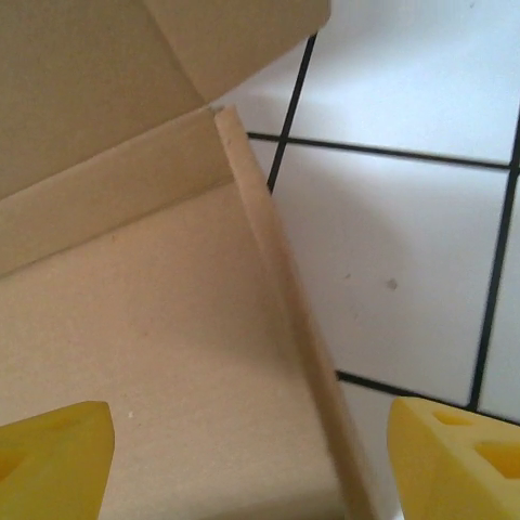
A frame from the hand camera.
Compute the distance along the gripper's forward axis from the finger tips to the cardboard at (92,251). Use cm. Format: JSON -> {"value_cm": 13.1}
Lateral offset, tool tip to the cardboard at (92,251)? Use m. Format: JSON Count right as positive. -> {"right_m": -0.078}
